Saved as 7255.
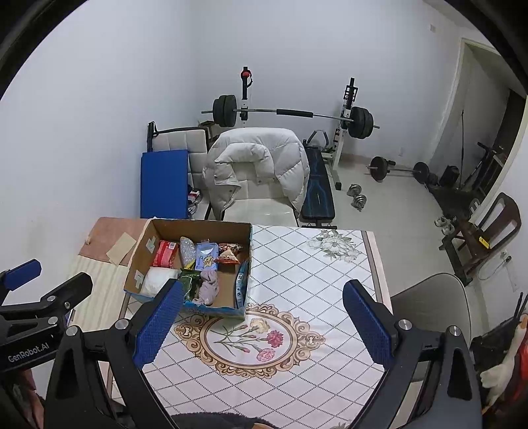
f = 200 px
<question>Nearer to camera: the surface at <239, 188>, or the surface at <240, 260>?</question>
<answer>The surface at <240, 260></answer>
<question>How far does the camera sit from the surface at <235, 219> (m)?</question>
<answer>Around 1.125 metres</answer>
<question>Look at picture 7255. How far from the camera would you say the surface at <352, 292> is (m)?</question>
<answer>Around 0.100 metres</answer>
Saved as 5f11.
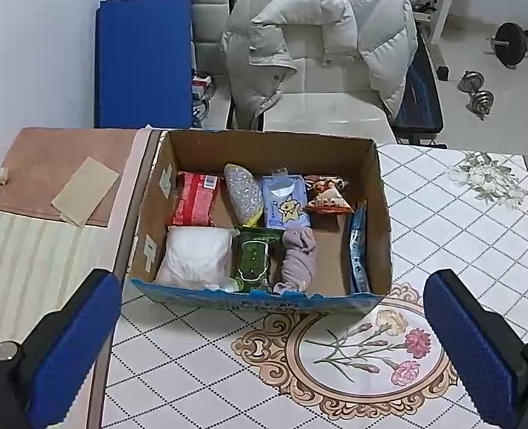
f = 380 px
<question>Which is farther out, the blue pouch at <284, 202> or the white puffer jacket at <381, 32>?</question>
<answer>The white puffer jacket</answer>
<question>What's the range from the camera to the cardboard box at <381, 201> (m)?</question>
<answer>Around 0.517 metres</answer>
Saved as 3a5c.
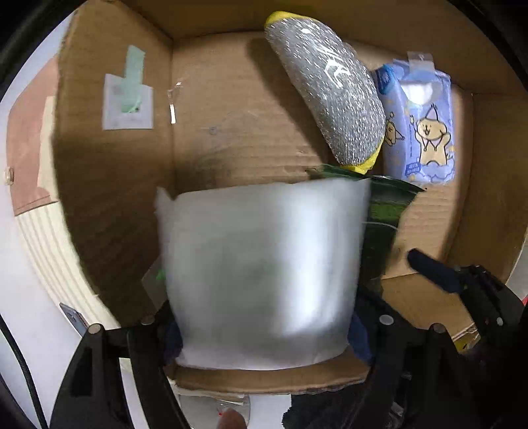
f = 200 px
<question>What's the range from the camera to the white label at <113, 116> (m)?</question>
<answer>Around 0.071 metres</answer>
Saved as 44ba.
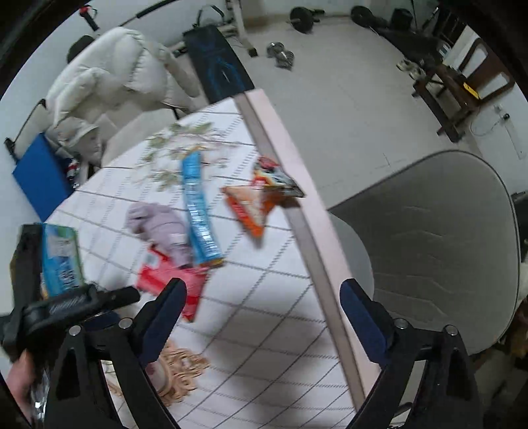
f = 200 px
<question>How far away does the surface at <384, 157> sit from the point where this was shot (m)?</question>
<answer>Around 0.993 metres</answer>
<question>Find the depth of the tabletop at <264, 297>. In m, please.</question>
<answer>Around 0.254 metres</answer>
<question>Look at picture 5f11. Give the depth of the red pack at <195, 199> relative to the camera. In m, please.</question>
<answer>Around 0.583 metres</answer>
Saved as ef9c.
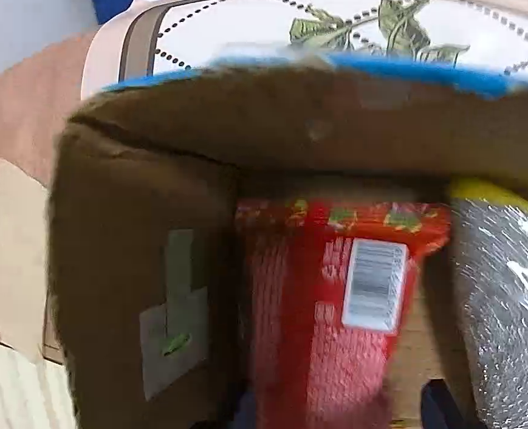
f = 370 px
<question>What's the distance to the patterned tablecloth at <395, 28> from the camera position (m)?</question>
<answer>Around 0.152 metres</answer>
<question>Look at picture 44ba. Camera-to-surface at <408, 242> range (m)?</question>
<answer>Around 0.330 metres</answer>
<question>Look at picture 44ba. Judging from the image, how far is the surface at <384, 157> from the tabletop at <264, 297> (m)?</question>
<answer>Around 1.141 metres</answer>
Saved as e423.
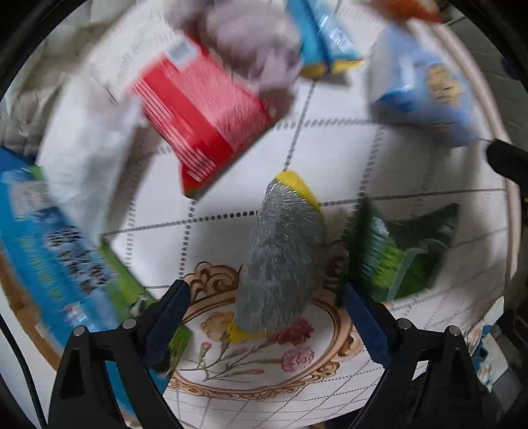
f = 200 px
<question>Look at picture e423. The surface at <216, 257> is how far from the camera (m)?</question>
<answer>Around 0.125 metres</answer>
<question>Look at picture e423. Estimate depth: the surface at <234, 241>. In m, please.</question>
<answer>Around 0.120 metres</answer>
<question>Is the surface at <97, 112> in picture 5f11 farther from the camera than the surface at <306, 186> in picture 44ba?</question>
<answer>Yes</answer>
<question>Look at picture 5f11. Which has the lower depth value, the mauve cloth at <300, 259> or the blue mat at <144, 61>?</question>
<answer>The mauve cloth</answer>
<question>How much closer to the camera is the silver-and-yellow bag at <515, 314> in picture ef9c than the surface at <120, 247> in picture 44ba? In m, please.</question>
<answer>0.178 metres</answer>
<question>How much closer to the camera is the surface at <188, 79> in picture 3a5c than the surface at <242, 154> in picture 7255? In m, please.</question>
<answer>0.894 metres</answer>
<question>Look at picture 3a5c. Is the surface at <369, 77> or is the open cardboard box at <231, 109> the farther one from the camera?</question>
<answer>The open cardboard box at <231, 109></answer>
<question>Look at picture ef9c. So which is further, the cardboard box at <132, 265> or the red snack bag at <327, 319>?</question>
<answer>The red snack bag</answer>
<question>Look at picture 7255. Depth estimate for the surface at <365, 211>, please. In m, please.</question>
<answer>Around 1.762 metres</answer>
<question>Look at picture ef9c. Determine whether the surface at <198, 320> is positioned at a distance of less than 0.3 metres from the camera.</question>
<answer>Yes</answer>
